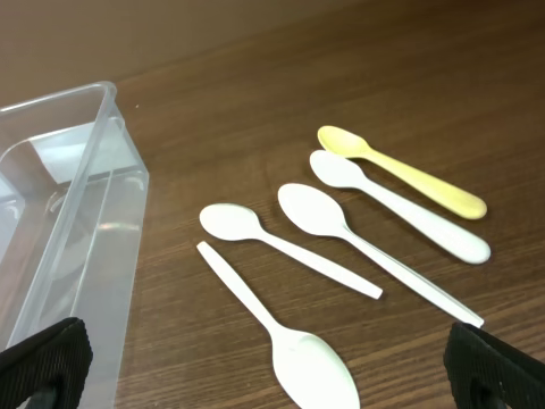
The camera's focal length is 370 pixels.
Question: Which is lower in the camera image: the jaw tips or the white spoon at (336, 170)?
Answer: the jaw tips

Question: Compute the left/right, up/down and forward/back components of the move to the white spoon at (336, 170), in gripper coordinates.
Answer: right: 2.3 inches, down: 1.5 inches, forward: 9.2 inches

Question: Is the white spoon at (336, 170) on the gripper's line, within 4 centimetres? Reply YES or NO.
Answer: NO

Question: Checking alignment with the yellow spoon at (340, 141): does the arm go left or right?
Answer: right

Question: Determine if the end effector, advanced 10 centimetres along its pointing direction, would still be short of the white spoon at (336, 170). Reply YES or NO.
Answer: YES

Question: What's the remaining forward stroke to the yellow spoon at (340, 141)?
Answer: 10.7 inches

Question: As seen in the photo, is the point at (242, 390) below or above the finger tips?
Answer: below

